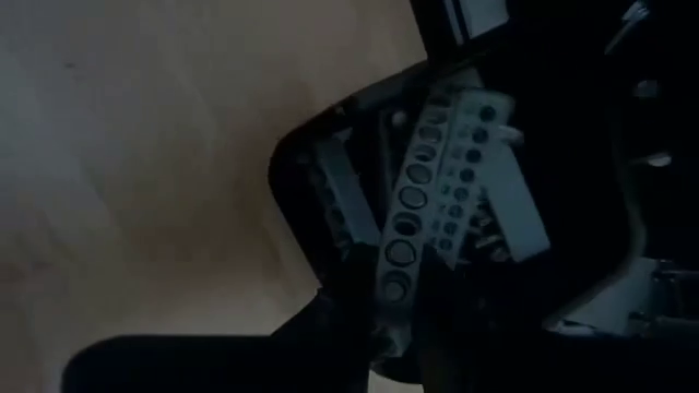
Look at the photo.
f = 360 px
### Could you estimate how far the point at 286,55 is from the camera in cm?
14.8 centimetres

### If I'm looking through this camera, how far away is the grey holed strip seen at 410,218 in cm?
9.9 centimetres

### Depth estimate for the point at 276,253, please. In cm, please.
14.3 centimetres

